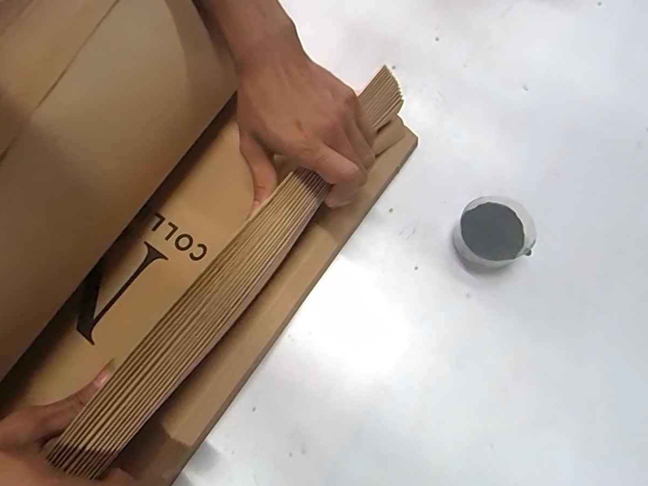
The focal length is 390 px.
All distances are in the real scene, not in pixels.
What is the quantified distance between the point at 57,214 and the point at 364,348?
267 mm

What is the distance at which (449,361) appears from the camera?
34.8cm

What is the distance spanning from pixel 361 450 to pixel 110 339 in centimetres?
23.6

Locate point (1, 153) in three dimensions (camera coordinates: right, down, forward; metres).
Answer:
(-0.204, -0.057, 0.247)

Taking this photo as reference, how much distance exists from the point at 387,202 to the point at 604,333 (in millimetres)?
224

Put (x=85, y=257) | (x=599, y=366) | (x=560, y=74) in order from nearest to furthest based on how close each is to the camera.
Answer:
(x=85, y=257) < (x=599, y=366) < (x=560, y=74)

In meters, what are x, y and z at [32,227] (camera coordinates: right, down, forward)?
(-0.203, -0.011, 0.271)

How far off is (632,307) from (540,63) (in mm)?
278

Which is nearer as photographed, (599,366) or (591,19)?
(599,366)

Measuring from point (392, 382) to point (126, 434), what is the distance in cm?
21.1

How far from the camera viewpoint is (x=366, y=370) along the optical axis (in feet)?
1.145

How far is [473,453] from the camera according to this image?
0.320m

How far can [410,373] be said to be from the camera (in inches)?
13.64

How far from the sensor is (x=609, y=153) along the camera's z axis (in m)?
0.403

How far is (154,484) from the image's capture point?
304mm

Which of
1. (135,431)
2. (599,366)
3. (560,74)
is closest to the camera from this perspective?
(135,431)

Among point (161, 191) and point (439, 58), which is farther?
point (439, 58)

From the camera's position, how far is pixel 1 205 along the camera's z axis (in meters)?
0.253

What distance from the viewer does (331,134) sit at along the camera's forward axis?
0.294 metres

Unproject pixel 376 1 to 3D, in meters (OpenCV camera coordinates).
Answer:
(0.064, -0.294, 0.481)

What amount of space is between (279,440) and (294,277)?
0.450 feet

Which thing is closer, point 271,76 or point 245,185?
point 271,76

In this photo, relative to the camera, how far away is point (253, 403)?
0.341 metres
